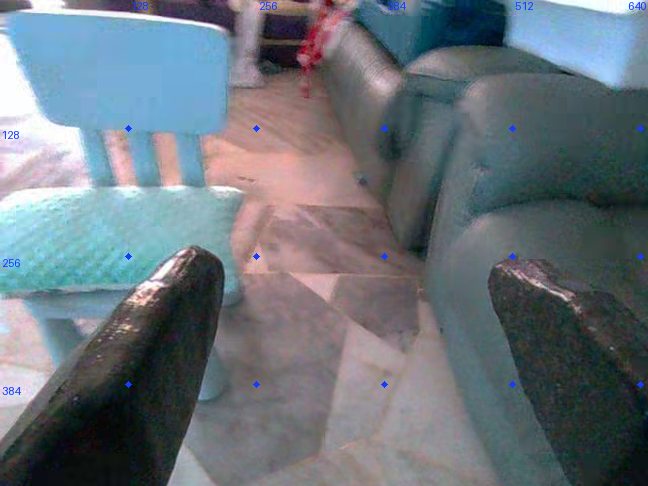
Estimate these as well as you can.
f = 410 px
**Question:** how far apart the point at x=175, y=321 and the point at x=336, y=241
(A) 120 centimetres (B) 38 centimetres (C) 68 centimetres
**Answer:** A

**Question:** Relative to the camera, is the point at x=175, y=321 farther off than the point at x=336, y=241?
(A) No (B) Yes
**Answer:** A

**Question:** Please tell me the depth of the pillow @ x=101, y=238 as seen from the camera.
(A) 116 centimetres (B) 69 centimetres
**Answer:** B

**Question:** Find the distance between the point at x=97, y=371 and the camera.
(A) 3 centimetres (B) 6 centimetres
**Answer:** B

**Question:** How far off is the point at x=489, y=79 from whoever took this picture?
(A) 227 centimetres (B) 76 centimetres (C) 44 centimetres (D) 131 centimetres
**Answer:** B

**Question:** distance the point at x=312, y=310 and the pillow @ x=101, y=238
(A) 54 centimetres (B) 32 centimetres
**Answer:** A

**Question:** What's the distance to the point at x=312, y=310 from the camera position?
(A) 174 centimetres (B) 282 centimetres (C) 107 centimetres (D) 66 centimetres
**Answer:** C

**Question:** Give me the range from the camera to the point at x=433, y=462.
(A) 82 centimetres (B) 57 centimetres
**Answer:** A

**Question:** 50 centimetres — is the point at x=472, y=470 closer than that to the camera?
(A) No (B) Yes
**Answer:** A

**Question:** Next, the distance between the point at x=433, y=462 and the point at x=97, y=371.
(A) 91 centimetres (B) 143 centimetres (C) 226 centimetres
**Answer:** A

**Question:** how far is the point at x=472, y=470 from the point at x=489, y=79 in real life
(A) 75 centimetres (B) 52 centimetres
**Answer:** A

